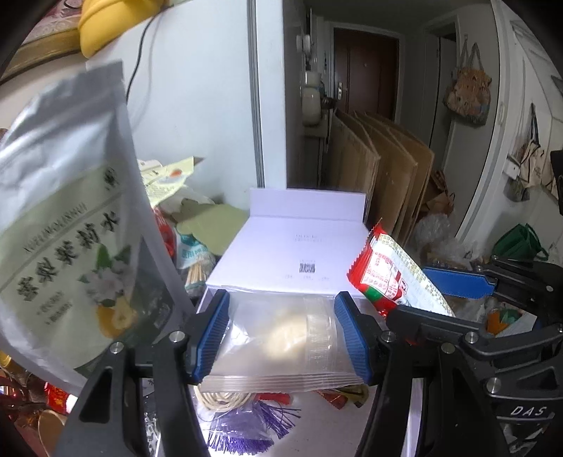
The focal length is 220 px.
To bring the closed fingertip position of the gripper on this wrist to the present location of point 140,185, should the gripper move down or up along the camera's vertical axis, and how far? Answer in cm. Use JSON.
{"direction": "up", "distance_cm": 7.6}

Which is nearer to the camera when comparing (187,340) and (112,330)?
(187,340)

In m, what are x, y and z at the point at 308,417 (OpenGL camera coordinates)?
(0.028, -0.181, -0.161)

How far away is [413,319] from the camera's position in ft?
0.279

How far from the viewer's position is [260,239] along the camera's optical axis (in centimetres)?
32.5

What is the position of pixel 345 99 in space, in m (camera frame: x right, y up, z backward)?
(0.920, 1.978, -2.526)

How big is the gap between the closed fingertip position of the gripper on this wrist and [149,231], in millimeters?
119

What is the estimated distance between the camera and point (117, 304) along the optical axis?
0.129 metres

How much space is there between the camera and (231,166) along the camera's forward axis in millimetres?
387

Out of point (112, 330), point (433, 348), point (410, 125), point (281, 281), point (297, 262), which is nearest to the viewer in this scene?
point (433, 348)

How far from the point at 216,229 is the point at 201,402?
0.851ft

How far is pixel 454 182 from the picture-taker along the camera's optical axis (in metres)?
1.238

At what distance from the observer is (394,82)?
2.121m

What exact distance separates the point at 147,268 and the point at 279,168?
286 millimetres

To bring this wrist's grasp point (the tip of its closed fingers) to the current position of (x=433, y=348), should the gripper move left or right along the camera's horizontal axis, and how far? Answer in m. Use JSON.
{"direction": "right", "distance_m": 0.065}

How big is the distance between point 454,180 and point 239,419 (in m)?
1.890

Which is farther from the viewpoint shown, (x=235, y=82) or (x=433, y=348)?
(x=235, y=82)

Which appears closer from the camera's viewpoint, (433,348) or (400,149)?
(433,348)

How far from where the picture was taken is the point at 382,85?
222.7cm

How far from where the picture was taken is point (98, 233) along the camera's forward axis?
10.9 centimetres

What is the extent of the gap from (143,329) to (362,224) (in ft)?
1.252

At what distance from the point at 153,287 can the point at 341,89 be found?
3.251 m

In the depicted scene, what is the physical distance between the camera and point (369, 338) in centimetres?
7.6

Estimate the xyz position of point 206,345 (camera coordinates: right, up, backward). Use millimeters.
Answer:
(-29, -42, -74)

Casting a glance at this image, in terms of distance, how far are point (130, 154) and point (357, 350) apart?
183 mm

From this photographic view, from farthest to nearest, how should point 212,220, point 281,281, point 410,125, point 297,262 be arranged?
point 410,125 → point 212,220 → point 297,262 → point 281,281

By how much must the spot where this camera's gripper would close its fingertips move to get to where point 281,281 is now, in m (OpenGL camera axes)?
(0.002, -0.013, -0.104)
